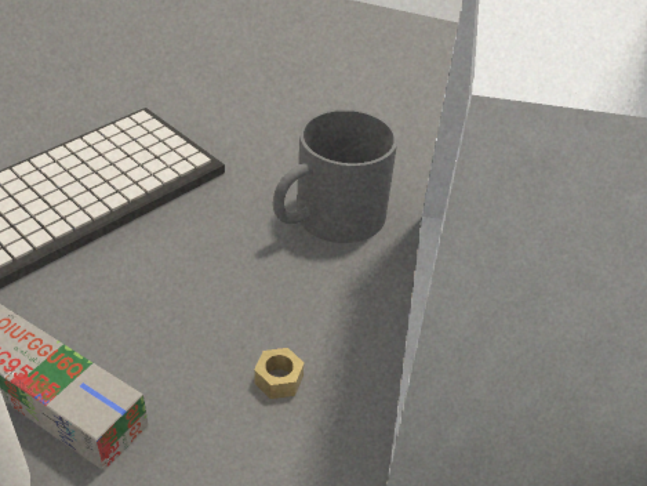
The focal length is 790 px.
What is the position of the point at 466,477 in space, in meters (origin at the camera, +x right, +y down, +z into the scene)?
(0.090, 0.148, 0.502)

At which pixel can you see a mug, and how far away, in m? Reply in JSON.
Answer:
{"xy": [337, 187], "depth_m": 0.660}

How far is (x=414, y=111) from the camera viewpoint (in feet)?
2.839

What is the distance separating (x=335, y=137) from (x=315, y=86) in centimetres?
19.0

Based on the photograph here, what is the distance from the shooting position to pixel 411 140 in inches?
32.47

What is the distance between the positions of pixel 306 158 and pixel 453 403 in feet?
0.910

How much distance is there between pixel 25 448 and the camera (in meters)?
0.530

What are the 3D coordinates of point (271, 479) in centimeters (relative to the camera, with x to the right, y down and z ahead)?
(-3.5, 15.8, 52.6)

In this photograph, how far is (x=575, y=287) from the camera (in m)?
0.382

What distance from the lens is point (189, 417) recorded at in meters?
0.557

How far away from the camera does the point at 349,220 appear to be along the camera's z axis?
684 millimetres

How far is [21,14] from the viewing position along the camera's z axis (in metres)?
0.980

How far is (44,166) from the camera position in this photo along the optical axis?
733 millimetres
